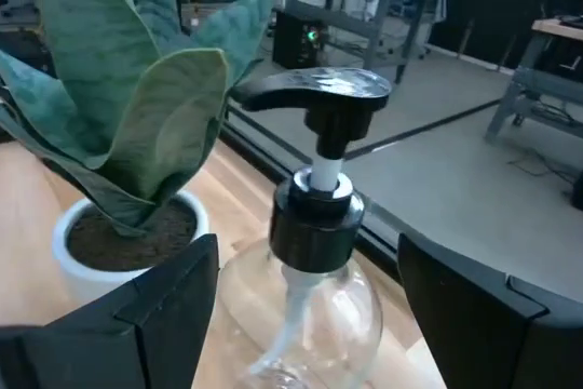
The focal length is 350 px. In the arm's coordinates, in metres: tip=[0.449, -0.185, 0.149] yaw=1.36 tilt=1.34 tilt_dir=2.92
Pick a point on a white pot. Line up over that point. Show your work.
White pot: at (92, 282)
Going straight down, the gripper lands at: (317, 252)
Offset right in the image ≈ -0.111 m
Offset up in the image ≈ 0.052 m, ignoring height (the point only appears below the landing spot because of the viewpoint)
Image right, in the arm's axes = (cos(yaw), sin(yaw)) = (cos(1.36), sin(1.36)) = (0.209, 0.978)
Image up, in the arm's axes = (-sin(yaw), cos(yaw)) = (-0.978, 0.209)
Move = offset right × image right + offset up × image up = -0.111 × (0.209, 0.978) + 0.052 × (-0.978, 0.209) = (-0.074, -0.098) m
Goal = tip + move = (0.449, -0.185) + (-0.074, -0.098) = (0.375, -0.283) m
Length of the move = √((-0.074)² + (-0.098)²) = 0.123 m
Lined up already (within 0.02 m)? 0.123 ≥ 0.02, so no
